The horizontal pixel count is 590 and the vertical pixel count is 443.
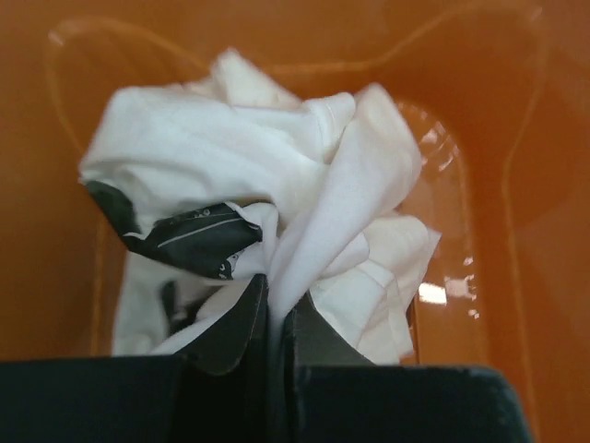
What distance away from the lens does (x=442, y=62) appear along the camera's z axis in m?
0.208

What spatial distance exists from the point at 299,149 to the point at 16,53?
5.15 inches

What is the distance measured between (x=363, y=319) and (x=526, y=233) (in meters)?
0.115

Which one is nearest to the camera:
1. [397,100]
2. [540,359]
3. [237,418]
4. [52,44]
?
[237,418]

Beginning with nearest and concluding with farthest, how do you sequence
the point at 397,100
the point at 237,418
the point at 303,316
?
the point at 237,418
the point at 303,316
the point at 397,100

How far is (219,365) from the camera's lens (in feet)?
0.215

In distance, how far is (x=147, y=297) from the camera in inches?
8.21

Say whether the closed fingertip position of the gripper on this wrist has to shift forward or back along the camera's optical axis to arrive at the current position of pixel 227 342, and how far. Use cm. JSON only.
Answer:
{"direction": "back", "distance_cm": 6.8}

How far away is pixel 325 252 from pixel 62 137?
0.521ft

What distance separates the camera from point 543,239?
18.4 centimetres

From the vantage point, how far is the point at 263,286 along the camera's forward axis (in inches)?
4.99

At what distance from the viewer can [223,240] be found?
0.479ft

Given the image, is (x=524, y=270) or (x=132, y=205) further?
(x=524, y=270)

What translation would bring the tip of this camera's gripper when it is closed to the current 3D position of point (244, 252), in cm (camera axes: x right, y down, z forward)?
(-1.5, -1.3, -0.1)

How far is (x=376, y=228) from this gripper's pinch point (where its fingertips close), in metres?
0.055

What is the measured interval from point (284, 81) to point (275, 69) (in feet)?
0.041

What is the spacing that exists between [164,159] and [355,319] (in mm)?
101

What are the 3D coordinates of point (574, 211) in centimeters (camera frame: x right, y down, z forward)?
(12.5, -0.6, 16.2)

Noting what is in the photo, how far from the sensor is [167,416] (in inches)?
1.22

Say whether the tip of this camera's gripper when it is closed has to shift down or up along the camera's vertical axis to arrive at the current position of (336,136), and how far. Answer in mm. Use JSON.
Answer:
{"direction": "up", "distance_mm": 60}

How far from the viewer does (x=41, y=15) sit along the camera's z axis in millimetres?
157

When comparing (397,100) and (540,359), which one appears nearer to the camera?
(540,359)

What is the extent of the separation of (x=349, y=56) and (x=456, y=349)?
205 mm

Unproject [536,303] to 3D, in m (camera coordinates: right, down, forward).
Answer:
(0.127, 0.042, 0.192)

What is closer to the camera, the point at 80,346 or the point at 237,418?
the point at 237,418

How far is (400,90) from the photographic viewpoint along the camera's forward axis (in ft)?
0.801

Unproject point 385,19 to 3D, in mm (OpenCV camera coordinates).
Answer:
(45, -108, 188)
